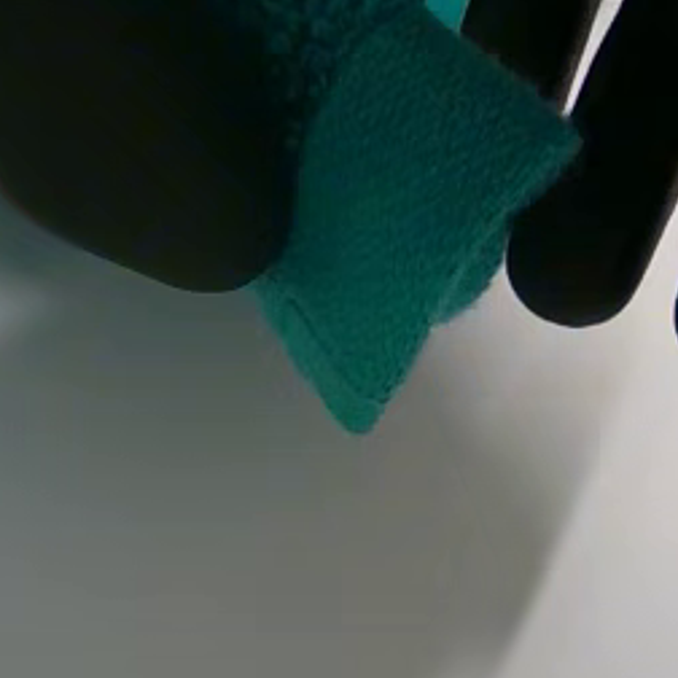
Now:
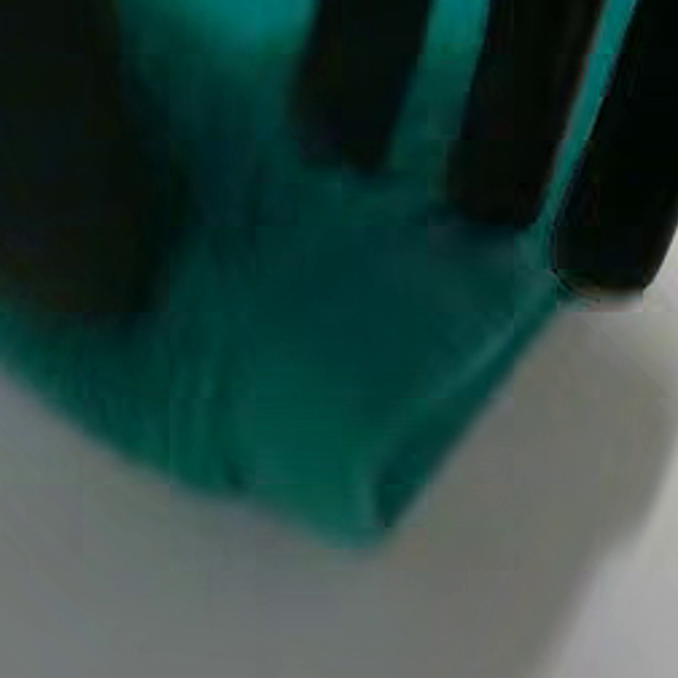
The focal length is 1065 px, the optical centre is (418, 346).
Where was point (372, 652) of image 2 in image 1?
out of view
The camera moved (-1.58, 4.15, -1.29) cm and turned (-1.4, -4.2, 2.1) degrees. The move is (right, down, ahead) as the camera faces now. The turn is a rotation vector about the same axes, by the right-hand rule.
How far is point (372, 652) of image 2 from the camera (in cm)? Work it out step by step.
Match in image 1: out of view, so can't triangulate
Depth by eye ~ 12.9 cm
